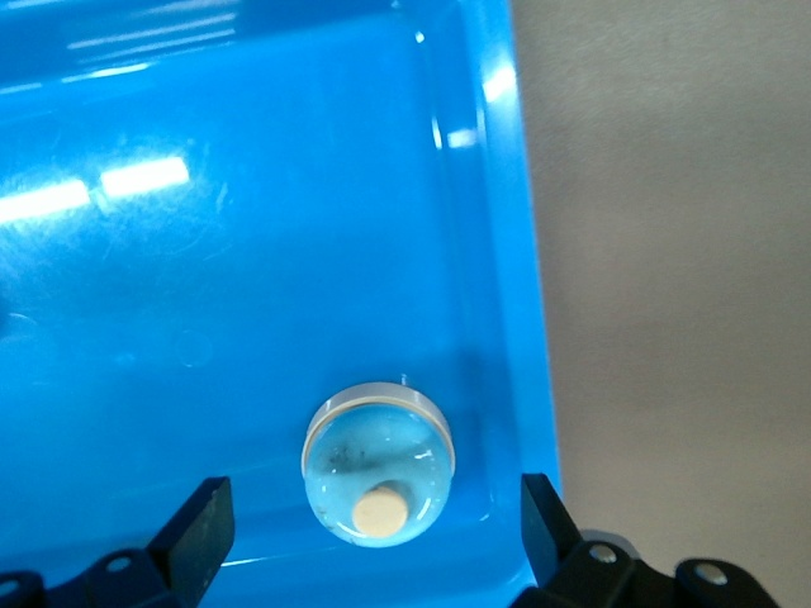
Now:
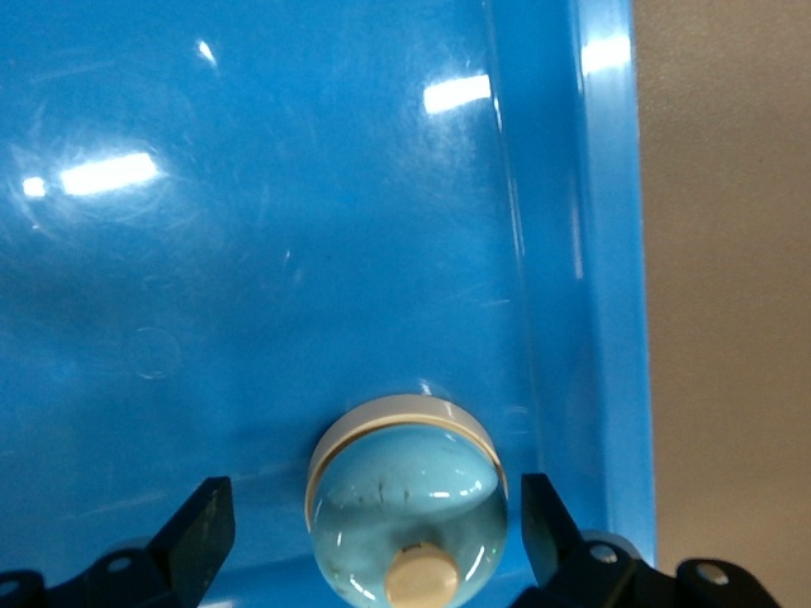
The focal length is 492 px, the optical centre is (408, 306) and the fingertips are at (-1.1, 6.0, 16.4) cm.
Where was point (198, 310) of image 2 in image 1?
[226, 310]
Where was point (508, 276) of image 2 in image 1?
[451, 278]
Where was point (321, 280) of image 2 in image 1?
[318, 282]
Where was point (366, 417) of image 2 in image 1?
[345, 398]
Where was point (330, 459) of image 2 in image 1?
[319, 429]
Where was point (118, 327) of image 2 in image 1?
[166, 325]
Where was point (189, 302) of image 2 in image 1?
[220, 303]
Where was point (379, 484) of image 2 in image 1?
[354, 448]
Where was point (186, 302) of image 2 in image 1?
[218, 303]
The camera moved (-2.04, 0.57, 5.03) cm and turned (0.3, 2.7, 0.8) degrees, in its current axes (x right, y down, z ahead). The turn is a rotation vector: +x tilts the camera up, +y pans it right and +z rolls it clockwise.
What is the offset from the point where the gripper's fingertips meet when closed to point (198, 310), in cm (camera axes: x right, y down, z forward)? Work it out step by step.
In image 1: (226, 310)
Lens distortion: small
Without the rotation = (226, 310) rotated by (-0.3, -2.7, -0.8) degrees = (199, 315)
Disparity in y = 315 - 310 = 5 px, too small to triangulate
Estimated depth ≈ 14.5 cm
Right of the camera = (x - centre x) · depth / focal length = (198 - 408) · 14.5 / 492 = -6.2 cm
Down from the camera = (y - centre y) · depth / focal length = (310 - 306) · 14.5 / 492 = 0.1 cm
From the fingertips = (right, down, depth) - fingertips = (-6.2, 0.1, 14.5) - (-1.1, 6.0, 16.4) = (-5.1, -5.9, -1.9) cm
Would the fingertips close on that exact spot? no
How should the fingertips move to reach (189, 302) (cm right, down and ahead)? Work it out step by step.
In image 1: (220, 303)
Lens distortion: small
Without the rotation = (220, 303) rotated by (-0.3, -2.7, -0.8) degrees = (193, 308)
Disparity in y = 308 - 302 = 6 px, too small to triangulate
Estimated depth ≈ 14.4 cm
Right of the camera = (x - centre x) · depth / focal length = (189 - 408) · 14.4 / 492 = -6.4 cm
Down from the camera = (y - centre y) · depth / focal length = (302 - 306) · 14.4 / 492 = -0.1 cm
From the fingertips = (right, down, depth) - fingertips = (-6.4, -0.1, 14.4) - (-1.1, 6.0, 16.4) = (-5.3, -6.1, -2.0) cm
Would the fingertips close on that exact spot? no
